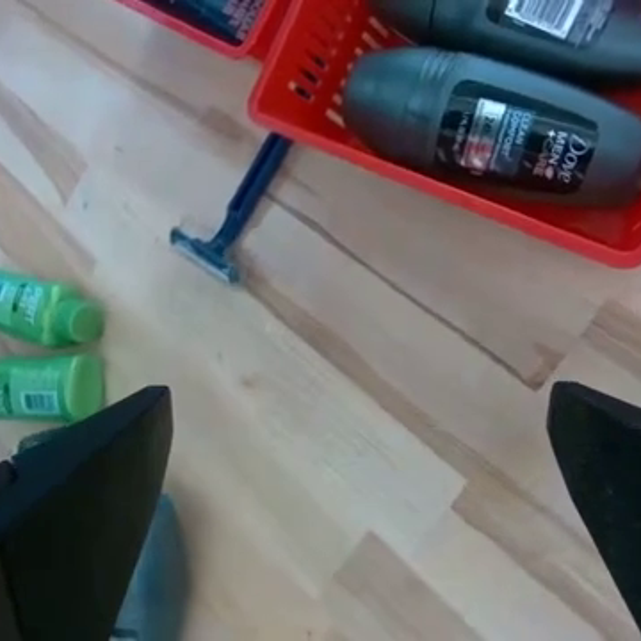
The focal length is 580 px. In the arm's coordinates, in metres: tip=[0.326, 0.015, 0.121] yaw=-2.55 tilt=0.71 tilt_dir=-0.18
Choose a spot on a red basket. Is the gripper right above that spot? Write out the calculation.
Red basket: pixel (332, 29)
Going straight down, the gripper lands at: (527, 402)
Error right in the picture ≈ -0.062 m
Error up in the picture ≈ 0.149 m
Picture right, in the arm's axes = (cos(yaw), sin(yaw)) = (cos(-2.55), sin(-2.55)) = (-0.830, -0.558)
Picture up, in the arm's axes = (-sin(yaw), cos(yaw)) = (0.558, -0.830)
Move = error right × picture right + error up × picture up = -0.062 × (-0.830, -0.558) + 0.149 × (0.558, -0.830) = (0.135, -0.089) m
New position = tip + move = (0.326, 0.015) + (0.135, -0.089) = (0.461, -0.074) m
Distance to move = √(0.135² + (-0.089)²) = 0.162 m
Lined up (within 0.02 m)? 0.162 ≥ 0.02, so no
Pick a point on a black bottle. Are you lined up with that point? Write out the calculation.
Black bottle: pixel (470, 118)
Going straight down, the gripper lands at: (527, 402)
Error right in the picture ≈ -0.006 m
Error up in the picture ≈ 0.097 m
Picture right, in the arm's axes = (cos(yaw), sin(yaw)) = (cos(-2.55), sin(-2.55)) = (-0.830, -0.558)
Picture up, in the arm's axes = (-sin(yaw), cos(yaw)) = (0.558, -0.830)
Move = error right × picture right + error up × picture up = -0.006 × (-0.830, -0.558) + 0.097 × (0.558, -0.830) = (0.059, -0.077) m
New position = tip + move = (0.326, 0.015) + (0.059, -0.077) = (0.385, -0.062) m
Distance to move = √(0.059² + (-0.077)²) = 0.097 m
Lined up (within 0.02 m)? 0.097 ≥ 0.02, so no
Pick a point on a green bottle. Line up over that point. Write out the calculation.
Green bottle: pixel (40, 310)
Going straight down, the gripper lands at: (527, 402)
Error right in the picture ≈ -0.248 m
Error up in the picture ≈ 0.046 m
Picture right, in the arm's axes = (cos(yaw), sin(yaw)) = (cos(-2.55), sin(-2.55)) = (-0.830, -0.558)
Picture up, in the arm's axes = (-sin(yaw), cos(yaw)) = (0.558, -0.830)
Move = error right × picture right + error up × picture up = -0.248 × (-0.830, -0.558) + 0.046 × (0.558, -0.830) = (0.232, 0.100) m
New position = tip + move = (0.326, 0.015) + (0.232, 0.100) = (0.558, 0.115) m
Distance to move = √(0.232² + 0.100²) = 0.253 m
Lined up already (within 0.02 m)? 0.253 ≥ 0.02, so no
